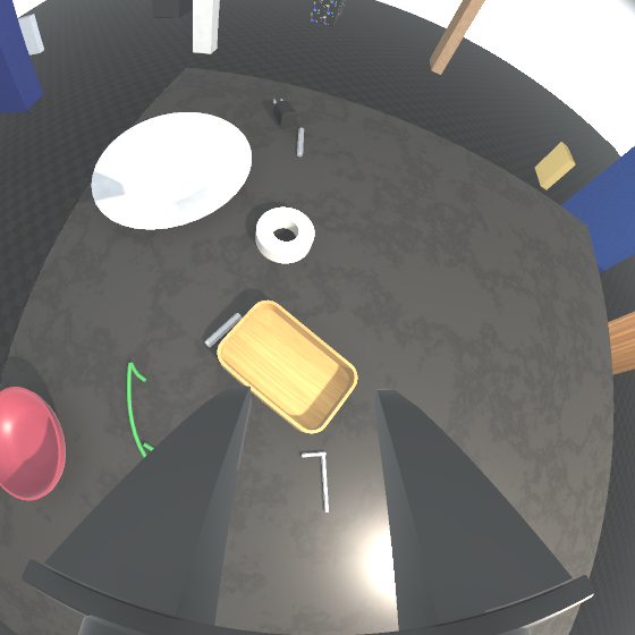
Looking at the wrist camera feed, what's the up/down separation between the hex key and the gripper's pointing line (centimeters)?
Answer:
Around 21.9 centimeters down, I think.
gap between jaw tips and the bowl @ 28,445 (centimeters)?
Answer:
Roughly 37.4 centimeters.
Measure the gap from the fingertips to the tray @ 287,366. I need it in centimeters.
Answer:
Around 24.0 centimeters to the tray.
After a 30 centimeters push forward along its pointing axis, is the end effector still shy of the hex key? Yes or no?
Answer:
No.
Moving forward 20 centimeters along where it's aimed, does the hand stay short of the plate @ 170,170? Yes or no?
Answer:
Yes.
Could you work out the full three-part move from my fingertips to the roll of tape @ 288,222 (centimeters)?
Answer:
Estimate: 3.7 centimeters to the left, 0.2 centimeters up and 31.6 centimeters forward.
I need the distance between the fingertips and the driver bit @ 222,330. I need it in centimeters.
Answer:
The gap is 25.0 centimeters.
